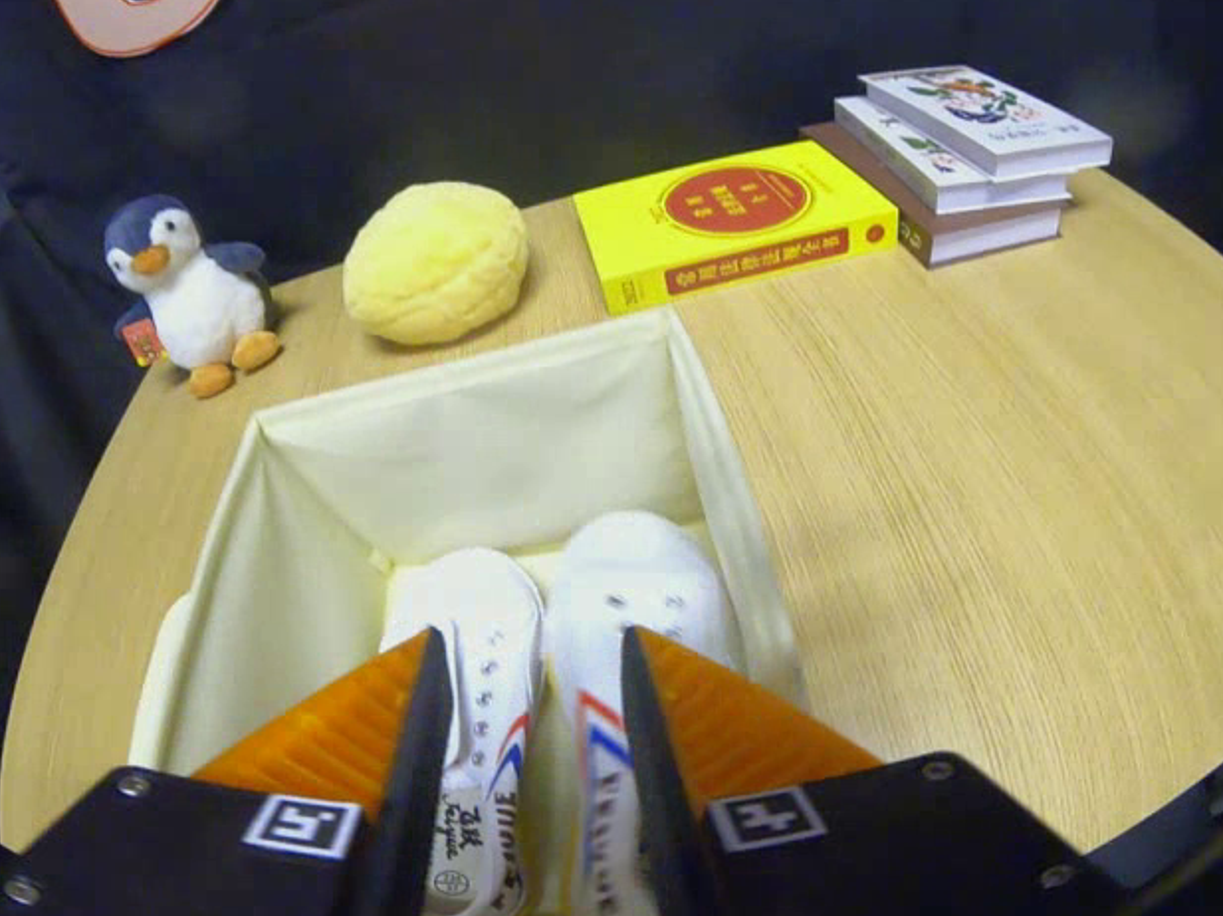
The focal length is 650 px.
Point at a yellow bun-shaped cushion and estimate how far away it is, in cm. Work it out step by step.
Position in the image: (433, 278)
Opposite edges: (345, 263), (526, 263)
Span in the image = 526 - 345 = 181 px
True span ≈ 15.1 cm
Distance from the camera = focal length × true span / span in the image = 650 × 15.1 / 181 = 54.2 cm
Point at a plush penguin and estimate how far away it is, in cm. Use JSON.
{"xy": [203, 288], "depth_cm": 58.3}
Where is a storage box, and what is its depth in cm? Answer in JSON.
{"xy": [548, 433], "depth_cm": 28.3}
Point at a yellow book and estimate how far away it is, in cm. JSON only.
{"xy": [750, 215], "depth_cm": 53.0}
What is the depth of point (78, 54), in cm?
61.0
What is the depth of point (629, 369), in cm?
25.9
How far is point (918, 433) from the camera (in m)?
0.357
